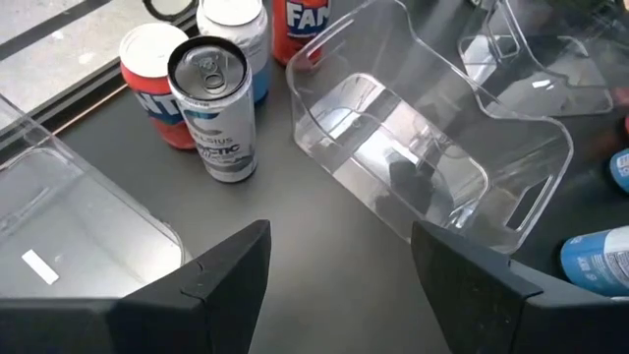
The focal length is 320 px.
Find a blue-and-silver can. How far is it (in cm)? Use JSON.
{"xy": [208, 67], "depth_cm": 21.9}
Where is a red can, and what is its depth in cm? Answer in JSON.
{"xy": [151, 40], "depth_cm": 25.8}
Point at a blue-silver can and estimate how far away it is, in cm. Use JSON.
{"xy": [595, 252], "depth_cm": 33.5}
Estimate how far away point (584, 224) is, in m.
0.402
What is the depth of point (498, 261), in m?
0.074
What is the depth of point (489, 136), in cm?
38.0
